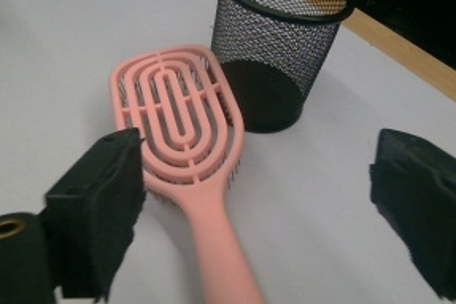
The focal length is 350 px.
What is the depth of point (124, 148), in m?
0.085
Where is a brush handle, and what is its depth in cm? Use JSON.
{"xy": [234, 301], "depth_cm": 15.2}
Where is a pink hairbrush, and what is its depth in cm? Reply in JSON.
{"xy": [173, 101], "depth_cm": 22.5}
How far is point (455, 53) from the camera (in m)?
1.619
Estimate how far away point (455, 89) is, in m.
0.380
